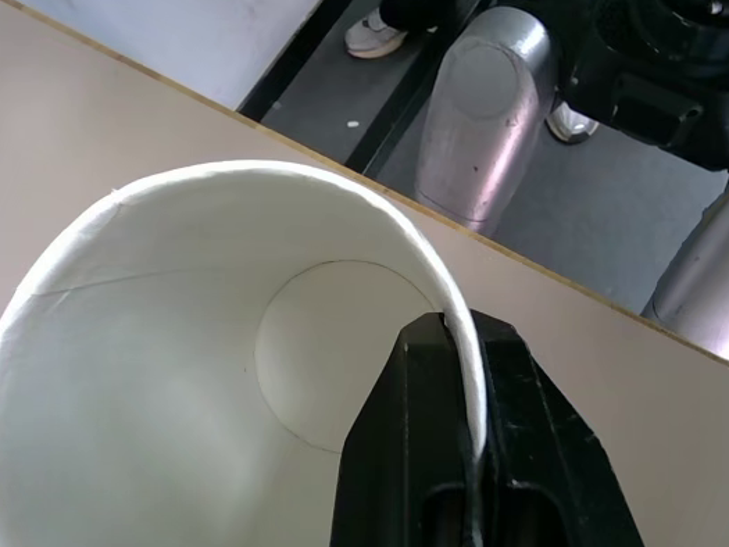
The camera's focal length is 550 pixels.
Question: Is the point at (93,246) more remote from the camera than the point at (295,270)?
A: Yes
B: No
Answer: B

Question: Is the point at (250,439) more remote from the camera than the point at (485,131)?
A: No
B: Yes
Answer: A

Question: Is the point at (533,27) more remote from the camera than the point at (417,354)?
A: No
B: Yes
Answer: B

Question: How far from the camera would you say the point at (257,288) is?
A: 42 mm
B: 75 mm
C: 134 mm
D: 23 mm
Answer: C

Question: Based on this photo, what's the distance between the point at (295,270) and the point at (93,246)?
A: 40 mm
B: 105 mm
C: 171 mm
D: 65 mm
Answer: D

